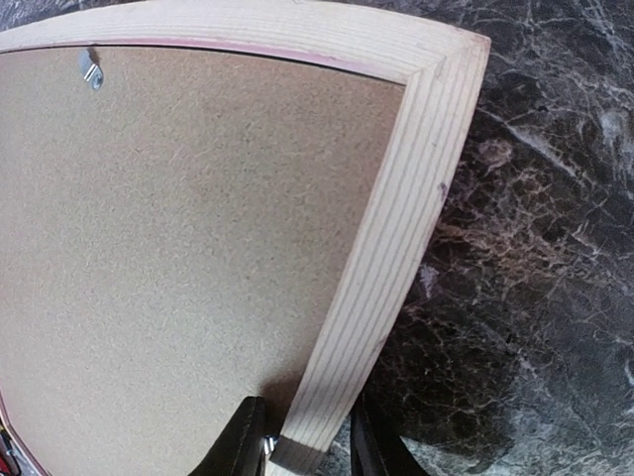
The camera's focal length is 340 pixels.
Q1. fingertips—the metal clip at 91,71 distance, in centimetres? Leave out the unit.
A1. 15.1

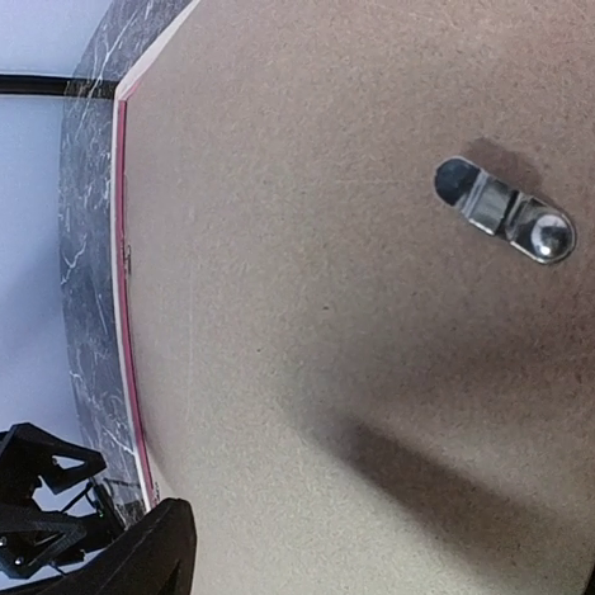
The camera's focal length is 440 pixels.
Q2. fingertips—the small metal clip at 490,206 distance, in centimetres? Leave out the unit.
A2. 7.7

